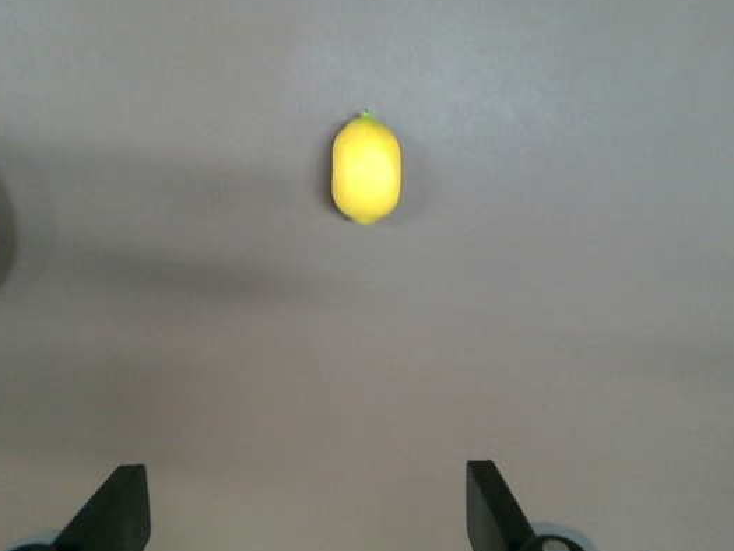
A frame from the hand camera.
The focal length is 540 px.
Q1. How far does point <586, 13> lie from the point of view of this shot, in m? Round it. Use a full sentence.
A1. Measured from the camera, point <586, 13> is 0.46 m away.

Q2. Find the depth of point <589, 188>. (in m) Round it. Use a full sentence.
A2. From where the picture was taken, point <589, 188> is about 0.50 m away.

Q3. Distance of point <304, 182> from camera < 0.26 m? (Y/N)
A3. N

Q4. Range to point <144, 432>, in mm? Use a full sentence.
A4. Point <144, 432> appears at a camera distance of 550 mm.

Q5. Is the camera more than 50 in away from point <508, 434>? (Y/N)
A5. N

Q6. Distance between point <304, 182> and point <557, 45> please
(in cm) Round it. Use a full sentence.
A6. The Euclidean distance from point <304, 182> to point <557, 45> measures 25 cm.

